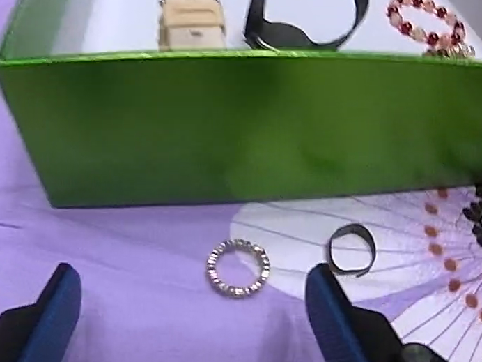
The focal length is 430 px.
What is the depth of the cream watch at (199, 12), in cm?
15.5
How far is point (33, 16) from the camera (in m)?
0.139
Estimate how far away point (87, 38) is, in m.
0.232
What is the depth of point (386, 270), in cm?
15.0
